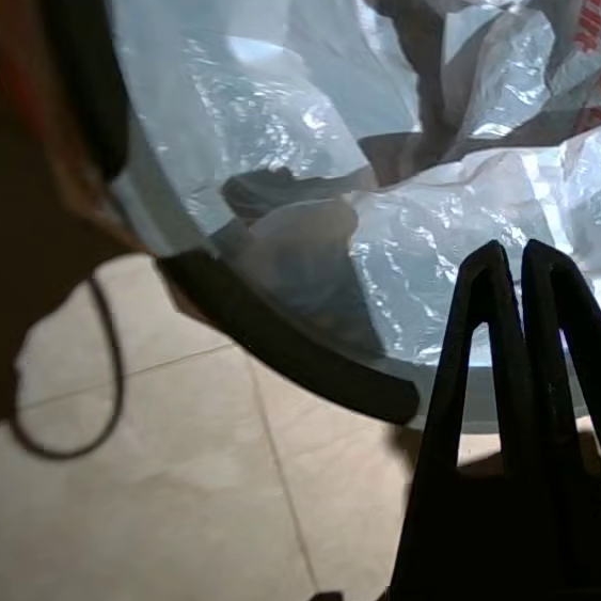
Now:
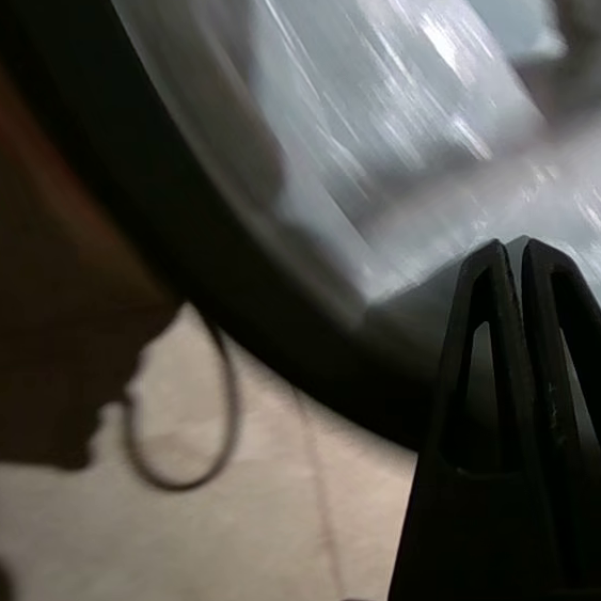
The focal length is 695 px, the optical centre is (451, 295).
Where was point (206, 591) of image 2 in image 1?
[201, 600]
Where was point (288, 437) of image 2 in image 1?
[257, 463]
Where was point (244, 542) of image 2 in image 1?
[229, 555]
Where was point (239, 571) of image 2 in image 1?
[227, 580]
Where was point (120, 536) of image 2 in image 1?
[123, 562]
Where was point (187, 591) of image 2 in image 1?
out of view
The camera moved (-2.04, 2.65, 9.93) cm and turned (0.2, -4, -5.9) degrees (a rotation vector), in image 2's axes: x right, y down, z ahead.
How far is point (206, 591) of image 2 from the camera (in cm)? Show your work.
Same point in image 1: (201, 600)
Lens distortion: small
Without the rotation = (201, 600) rotated by (-0.2, 4, 5.9) degrees = (225, 571)
Shift in y = 571 - 591 = -20 px
Pixels from centre = 571 - 295 = 276 px
Depth = (focal length * move down - pixels from centre * move ahead) / shift = (695 * 2.65 - 276 * 9.93) / (-20) = (1841.75 - 2740.68) / (-20) = -898.93 / (-20) = 44.9 cm
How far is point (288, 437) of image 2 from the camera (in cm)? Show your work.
Same point in image 1: (257, 463)
Lens distortion: small
Without the rotation = (257, 463) rotated by (-0.2, 4, 5.9) degrees = (292, 445)
Shift in y = 445 - 437 = 8 px, too small to triangulate
Estimated depth: about 43.3 cm
